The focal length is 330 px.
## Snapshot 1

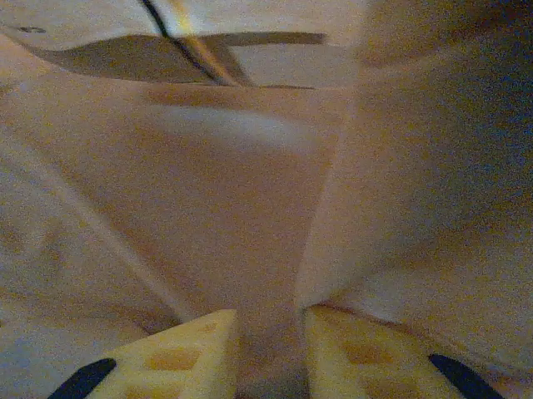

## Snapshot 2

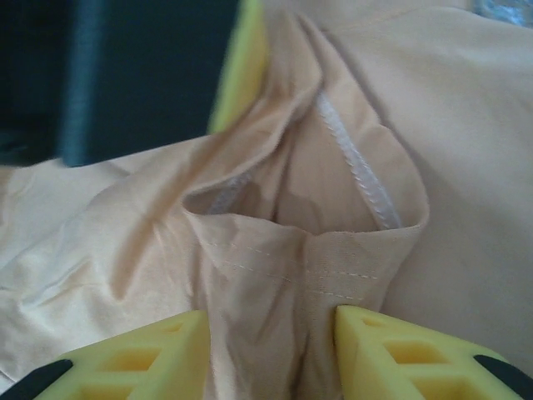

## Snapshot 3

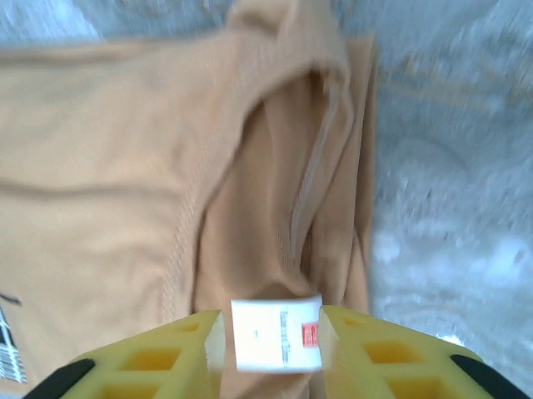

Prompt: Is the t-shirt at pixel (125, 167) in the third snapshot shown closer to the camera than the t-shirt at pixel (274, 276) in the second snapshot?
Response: nope

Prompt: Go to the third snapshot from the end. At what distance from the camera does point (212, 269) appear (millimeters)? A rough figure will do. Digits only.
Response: 136

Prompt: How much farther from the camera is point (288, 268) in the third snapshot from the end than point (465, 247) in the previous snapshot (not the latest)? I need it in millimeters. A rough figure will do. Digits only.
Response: 37

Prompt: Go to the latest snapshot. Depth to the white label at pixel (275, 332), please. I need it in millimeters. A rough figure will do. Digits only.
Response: 115

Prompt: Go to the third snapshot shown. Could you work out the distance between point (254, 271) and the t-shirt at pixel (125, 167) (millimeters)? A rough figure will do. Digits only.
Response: 66

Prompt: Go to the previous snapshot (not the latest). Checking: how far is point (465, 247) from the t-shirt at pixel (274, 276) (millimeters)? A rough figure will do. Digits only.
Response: 59

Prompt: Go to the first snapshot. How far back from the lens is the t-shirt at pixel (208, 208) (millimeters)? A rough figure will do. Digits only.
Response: 154

